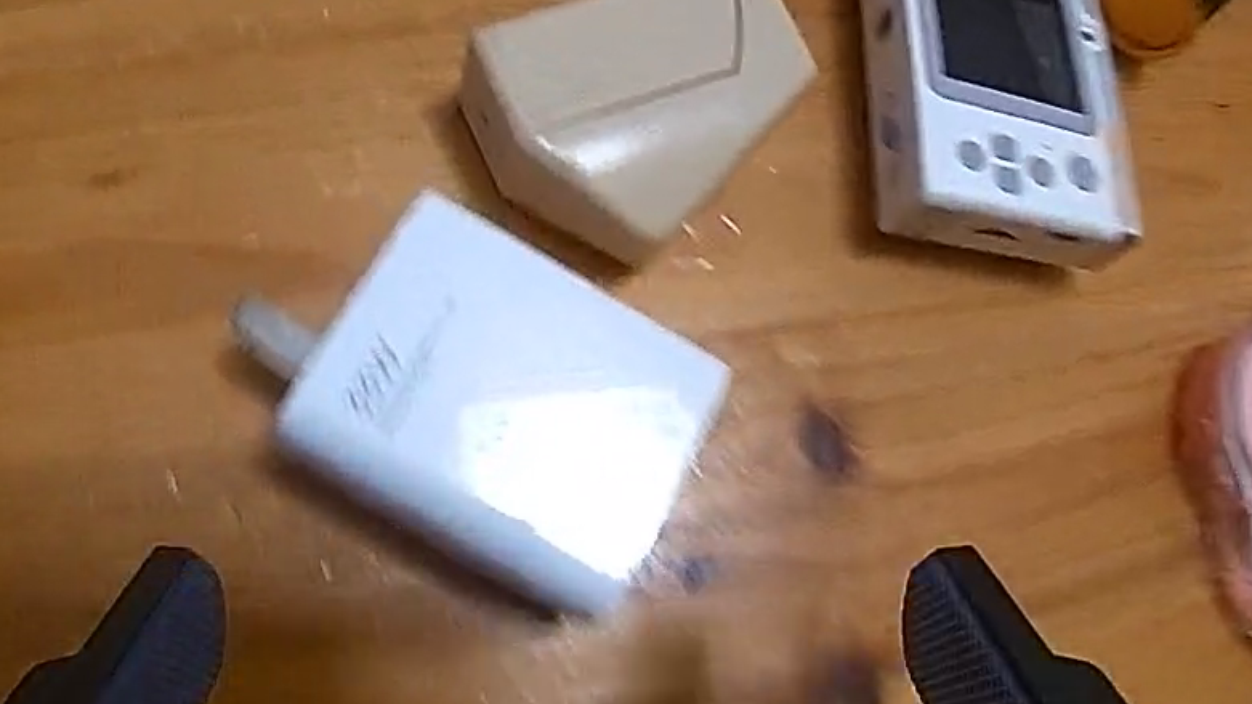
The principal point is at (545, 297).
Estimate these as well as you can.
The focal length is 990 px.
Input: How is the white charger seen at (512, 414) positioned relative to the camera? Give its x, y, z in m, where the axes are x forward, y left, z up.
Output: (0.136, 0.006, -0.016)
